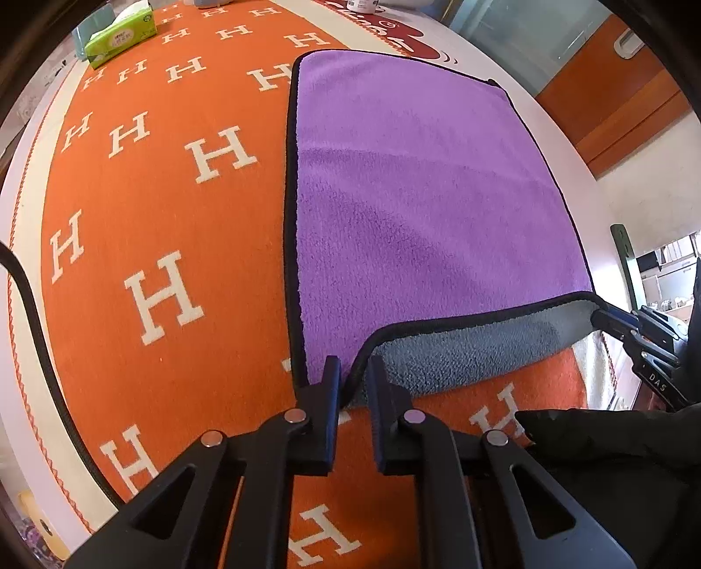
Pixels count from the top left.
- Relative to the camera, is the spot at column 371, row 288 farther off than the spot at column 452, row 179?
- No
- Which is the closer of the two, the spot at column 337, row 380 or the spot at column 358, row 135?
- The spot at column 337, row 380
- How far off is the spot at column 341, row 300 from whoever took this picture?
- About 147 mm
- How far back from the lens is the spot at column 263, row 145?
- About 166 mm
